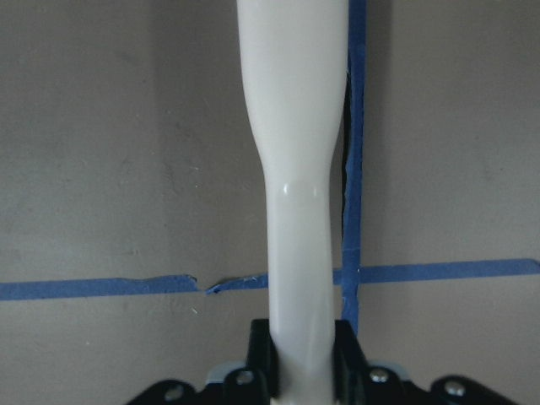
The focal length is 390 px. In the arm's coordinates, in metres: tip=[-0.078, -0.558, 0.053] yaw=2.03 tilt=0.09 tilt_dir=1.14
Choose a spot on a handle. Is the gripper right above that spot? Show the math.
Handle: pixel (299, 168)
Going straight down, the gripper lands at: (301, 346)
Gap right in the picture ≈ -0.001 m
Gap up in the picture ≈ 0.074 m
Picture right, in the arm's axes = (cos(yaw), sin(yaw)) = (cos(2.03), sin(2.03)) = (-0.443, 0.896)
Picture up, in the arm's axes = (-sin(yaw), cos(yaw)) = (-0.896, -0.443)
Move = gap right × picture right + gap up × picture up = -0.001 × (-0.443, 0.896) + 0.074 × (-0.896, -0.443) = (-0.066, -0.034) m
Goal = tip + move = (-0.078, -0.558) + (-0.066, -0.034) = (-0.144, -0.592) m
Length of the move = √((-0.066)² + (-0.034)²) = 0.074 m
Lined up (within 0.02 m)? 0.074 ≥ 0.02, so no
